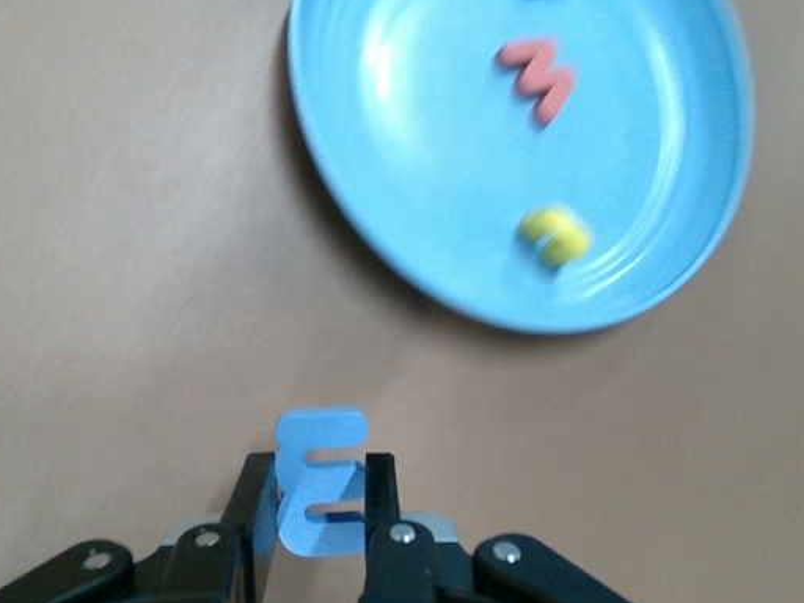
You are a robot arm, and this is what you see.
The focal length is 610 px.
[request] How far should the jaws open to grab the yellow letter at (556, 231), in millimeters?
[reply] 16mm
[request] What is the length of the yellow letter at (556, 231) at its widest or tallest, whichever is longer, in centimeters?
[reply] Roughly 2.4cm at its longest.
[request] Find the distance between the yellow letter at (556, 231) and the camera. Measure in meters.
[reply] Roughly 0.226m from the viewpoint.
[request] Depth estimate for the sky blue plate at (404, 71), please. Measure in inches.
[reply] Roughly 9.4in.
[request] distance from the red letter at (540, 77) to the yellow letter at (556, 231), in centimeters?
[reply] Close to 6.8cm.
